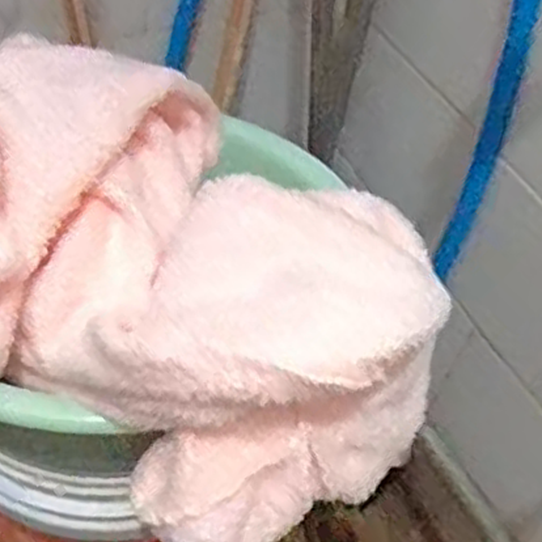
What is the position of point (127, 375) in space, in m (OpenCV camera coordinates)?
(-0.068, 0.049, 0.373)

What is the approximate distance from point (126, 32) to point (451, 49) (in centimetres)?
30.0

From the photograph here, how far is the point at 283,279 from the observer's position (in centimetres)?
38.5

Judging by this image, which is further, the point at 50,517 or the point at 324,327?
the point at 50,517

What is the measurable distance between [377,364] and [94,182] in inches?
7.45

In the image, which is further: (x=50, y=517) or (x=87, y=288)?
(x=50, y=517)

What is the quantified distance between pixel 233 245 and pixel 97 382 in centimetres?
9.5

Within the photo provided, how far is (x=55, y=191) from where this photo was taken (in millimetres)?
437

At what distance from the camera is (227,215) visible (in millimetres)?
420

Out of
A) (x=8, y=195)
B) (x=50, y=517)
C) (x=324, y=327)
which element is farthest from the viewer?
(x=50, y=517)

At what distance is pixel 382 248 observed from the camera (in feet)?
1.348

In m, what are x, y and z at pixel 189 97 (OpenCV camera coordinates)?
(-0.056, -0.113, 0.543)

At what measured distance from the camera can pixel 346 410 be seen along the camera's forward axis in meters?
0.422

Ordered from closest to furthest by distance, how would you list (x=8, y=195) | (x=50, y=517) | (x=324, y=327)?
(x=324, y=327) → (x=8, y=195) → (x=50, y=517)

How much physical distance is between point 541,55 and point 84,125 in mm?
343

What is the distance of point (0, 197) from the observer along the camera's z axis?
1.362 feet

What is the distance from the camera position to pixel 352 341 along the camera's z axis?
0.368 m

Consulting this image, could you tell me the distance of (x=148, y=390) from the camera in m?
0.373

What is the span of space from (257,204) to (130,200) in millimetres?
86

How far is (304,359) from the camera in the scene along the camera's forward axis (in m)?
0.359

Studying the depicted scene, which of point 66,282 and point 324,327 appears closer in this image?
point 324,327

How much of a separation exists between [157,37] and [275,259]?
1.617 ft

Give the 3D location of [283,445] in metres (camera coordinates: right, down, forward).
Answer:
(0.006, 0.089, 0.409)
